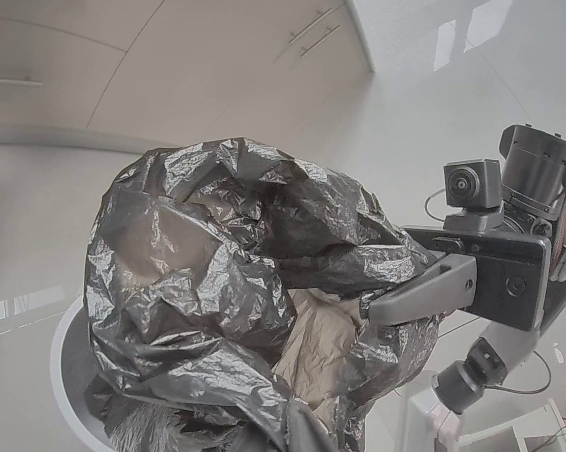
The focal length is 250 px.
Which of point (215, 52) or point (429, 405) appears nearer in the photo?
point (429, 405)

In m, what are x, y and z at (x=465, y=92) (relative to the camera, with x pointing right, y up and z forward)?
(0.701, 0.552, 0.833)

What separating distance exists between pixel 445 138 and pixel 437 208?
27.3 cm

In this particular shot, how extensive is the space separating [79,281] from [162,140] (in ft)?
1.631

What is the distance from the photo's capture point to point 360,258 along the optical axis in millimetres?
112

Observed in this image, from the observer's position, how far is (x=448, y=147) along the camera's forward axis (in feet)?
2.898

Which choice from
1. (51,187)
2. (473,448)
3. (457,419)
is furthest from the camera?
(473,448)

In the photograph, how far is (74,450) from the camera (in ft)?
0.764

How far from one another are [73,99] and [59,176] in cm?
19.8

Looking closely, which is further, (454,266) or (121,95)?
(121,95)

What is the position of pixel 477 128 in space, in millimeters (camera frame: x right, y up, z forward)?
(737, 402, 829)

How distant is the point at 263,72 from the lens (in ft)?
2.401

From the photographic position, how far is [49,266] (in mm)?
397

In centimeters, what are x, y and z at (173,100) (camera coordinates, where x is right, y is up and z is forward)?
(-29.3, 35.0, 64.5)

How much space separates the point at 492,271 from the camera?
0.370ft

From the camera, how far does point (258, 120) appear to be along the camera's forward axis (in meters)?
0.941

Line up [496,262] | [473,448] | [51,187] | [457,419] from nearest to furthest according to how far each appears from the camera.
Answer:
[496,262]
[457,419]
[51,187]
[473,448]

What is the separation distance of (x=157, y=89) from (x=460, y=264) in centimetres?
71.5

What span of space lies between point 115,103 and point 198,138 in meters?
0.334

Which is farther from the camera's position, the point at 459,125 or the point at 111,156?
the point at 459,125

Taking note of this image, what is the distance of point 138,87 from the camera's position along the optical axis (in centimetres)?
53.9

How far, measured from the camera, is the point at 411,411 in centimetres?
31.7

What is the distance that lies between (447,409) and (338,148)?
0.981 meters
